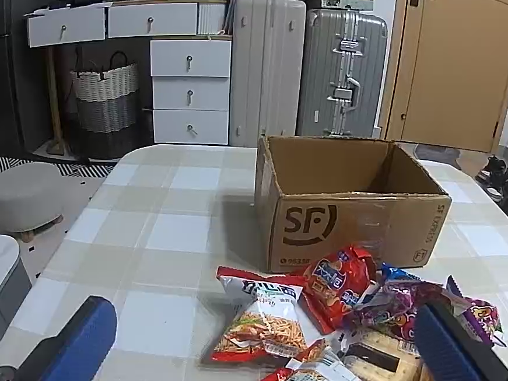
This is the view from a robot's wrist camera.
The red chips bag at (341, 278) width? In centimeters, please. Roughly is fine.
Roughly 8 cm.
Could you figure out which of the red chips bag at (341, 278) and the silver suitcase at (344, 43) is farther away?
The silver suitcase.
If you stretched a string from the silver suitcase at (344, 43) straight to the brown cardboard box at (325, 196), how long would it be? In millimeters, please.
Roughly 1216 mm.
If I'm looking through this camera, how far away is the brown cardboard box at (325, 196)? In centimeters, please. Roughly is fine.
Roughly 37 cm.
